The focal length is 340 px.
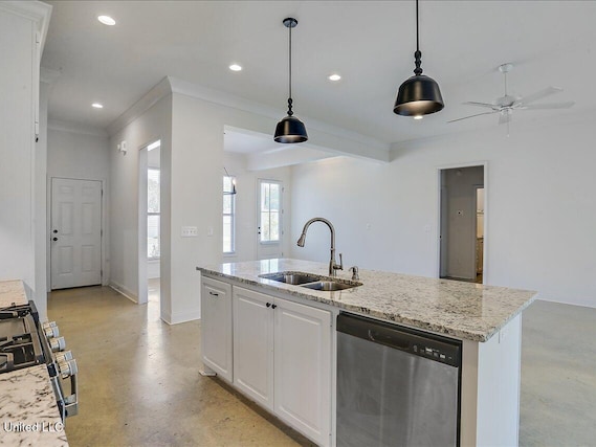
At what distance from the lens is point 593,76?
141 inches

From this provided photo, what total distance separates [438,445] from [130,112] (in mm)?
5382

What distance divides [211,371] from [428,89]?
8.29 ft

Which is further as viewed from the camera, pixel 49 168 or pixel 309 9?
pixel 49 168

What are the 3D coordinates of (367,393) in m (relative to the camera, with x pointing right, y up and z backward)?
(0.31, -0.76, -1.50)

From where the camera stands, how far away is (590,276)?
15.5 ft

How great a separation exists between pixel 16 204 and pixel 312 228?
6.94 m

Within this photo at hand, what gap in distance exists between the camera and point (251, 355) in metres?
2.16

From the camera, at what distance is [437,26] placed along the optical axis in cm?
269

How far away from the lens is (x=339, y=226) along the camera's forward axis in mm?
7969

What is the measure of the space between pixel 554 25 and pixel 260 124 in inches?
129

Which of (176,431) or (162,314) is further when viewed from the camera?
(162,314)

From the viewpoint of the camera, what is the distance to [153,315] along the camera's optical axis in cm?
434

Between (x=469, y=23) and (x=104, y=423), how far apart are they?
3.83m

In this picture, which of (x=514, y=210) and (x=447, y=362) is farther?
(x=514, y=210)

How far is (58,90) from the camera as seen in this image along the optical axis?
14.2ft

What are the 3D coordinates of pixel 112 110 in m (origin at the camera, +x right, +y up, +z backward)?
(-2.72, 1.66, -5.06)

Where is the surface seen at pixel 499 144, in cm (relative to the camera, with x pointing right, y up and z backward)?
(335, 131, -553)

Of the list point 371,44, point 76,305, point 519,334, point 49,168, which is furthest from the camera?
point 49,168

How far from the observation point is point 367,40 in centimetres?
293

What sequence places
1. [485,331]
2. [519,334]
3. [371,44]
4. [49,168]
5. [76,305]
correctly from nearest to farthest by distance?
[485,331]
[519,334]
[371,44]
[76,305]
[49,168]

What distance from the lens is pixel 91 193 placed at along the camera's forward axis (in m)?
6.11

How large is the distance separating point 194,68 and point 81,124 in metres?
3.42
